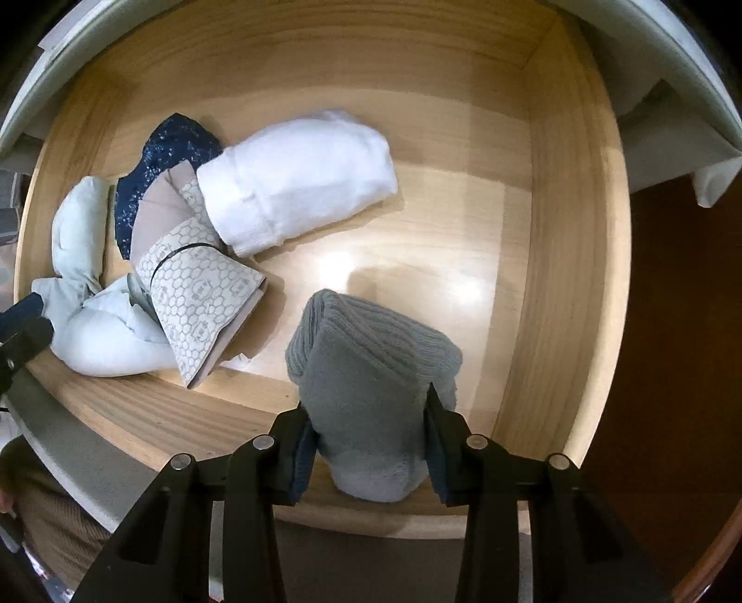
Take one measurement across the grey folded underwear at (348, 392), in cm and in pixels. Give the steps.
Actual span: about 5.5 cm
Endpoints: (286, 366), (423, 424)
Span in the image = sqrt((423 - 286)^2 + (424 - 366)^2) = 149 px
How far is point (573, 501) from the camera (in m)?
0.053
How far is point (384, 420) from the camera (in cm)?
9.6
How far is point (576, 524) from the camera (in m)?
0.044
